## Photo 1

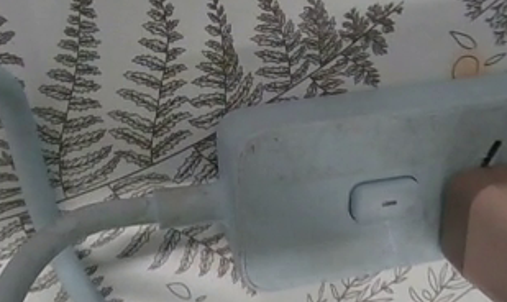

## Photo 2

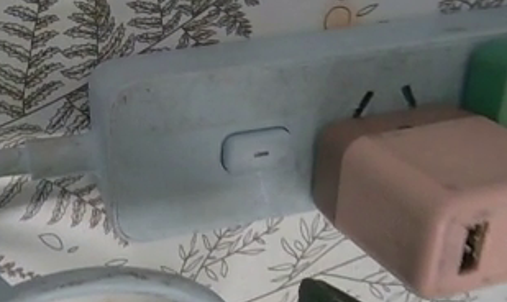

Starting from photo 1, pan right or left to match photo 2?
Right.

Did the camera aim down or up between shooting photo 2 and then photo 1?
Up.

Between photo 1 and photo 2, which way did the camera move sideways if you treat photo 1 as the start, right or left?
Right.

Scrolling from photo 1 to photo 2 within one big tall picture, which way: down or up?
Down.

